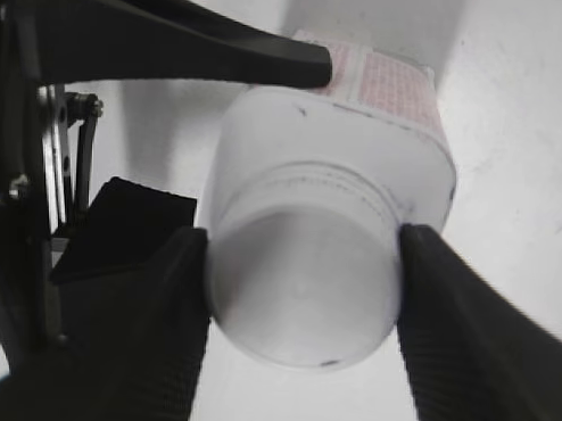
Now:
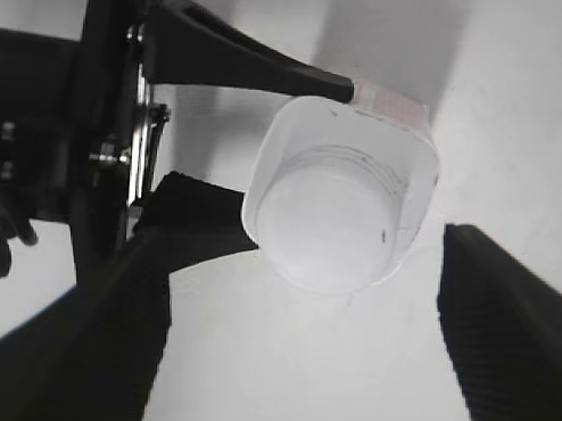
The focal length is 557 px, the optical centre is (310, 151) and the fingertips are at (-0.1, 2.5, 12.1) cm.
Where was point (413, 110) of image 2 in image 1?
[414, 86]
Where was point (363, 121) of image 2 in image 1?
[345, 119]
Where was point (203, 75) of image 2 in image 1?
[116, 69]
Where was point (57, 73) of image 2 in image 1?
out of view
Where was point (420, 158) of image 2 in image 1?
[428, 167]
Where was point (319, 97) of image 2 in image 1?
[281, 87]
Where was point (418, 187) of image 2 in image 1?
[427, 208]
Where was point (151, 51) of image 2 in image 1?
[33, 43]
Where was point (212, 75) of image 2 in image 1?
[130, 67]
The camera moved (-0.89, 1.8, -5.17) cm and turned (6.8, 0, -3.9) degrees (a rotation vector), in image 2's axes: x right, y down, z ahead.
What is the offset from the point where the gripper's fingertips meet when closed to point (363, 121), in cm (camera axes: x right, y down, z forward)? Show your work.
In image 1: (345, 119)
Lens distortion: small
Corrected for the turn = (345, 119) rotated by (-6.8, 0, 3.9) degrees = (345, 188)
Parallax in y = 188 − 121 = 67 px
Pixels from centre = 188 − 151 = 37 px
Depth = (focal length × move down − pixels from centre × move ahead) ÷ parallax = (557 × 1.8 − 37 × (-5.17)) ÷ 67 = (1002.6 − (-191.29)) ÷ 67 = 1193.89 ÷ 67 = 17.8 cm
Right of the camera = (x − centre x) × depth ÷ focal length = (363 − 310) × 17.8 ÷ 557 = 1.7 cm
Down from the camera = (y − centre y) × depth ÷ focal length = (121 − 151) × 17.8 ÷ 557 = -1.0 cm
From the fingertips = (right, down, depth) − fingertips = (1.7, -1.0, 17.8) − (-0.1, 2.5, 12.1) = (1.8, -3.5, 5.7) cm
Between the fingers? no
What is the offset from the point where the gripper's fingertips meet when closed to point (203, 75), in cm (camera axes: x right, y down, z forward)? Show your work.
In image 1: (116, 69)
Lens distortion: small
Corrected for the turn = (116, 69) rotated by (-6.8, 0, 3.9) degrees = (122, 123)
Parallax in x = 122 − 203 = -81 px
Pixels from centre = 122 − 310 = -188 px
Depth = (focal length × move right − pixels from centre × move ahead) ÷ parallax = (557 × (-0.89) − (-188) × (-5.17)) ÷ (-81) = (-495.73 − 971.96) ÷ (-81) = -1467.69 ÷ (-81) = 18.1 cm
Right of the camera = (x − centre x) × depth ÷ focal length = (203 − 310) × 18.1 ÷ 557 = -3.5 cm
Down from the camera = (y − centre y) × depth ÷ focal length = (75 − 151) × 18.1 ÷ 557 = -2.5 cm
From the fingertips = (right, down, depth) − fingertips = (-3.5, -2.5, 18.1) − (-0.1, 2.5, 12.1) = (-3.4, -5.0, 6.0) cm
Between the fingers? no
